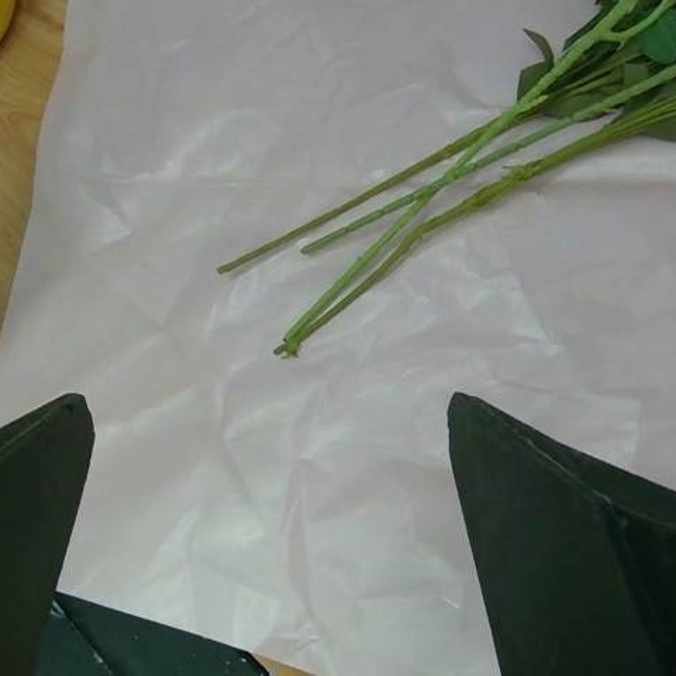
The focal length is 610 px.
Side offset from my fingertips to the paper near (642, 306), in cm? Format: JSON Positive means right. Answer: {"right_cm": 18.6}
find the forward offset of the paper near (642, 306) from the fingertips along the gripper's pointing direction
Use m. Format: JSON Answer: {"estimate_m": 0.115}
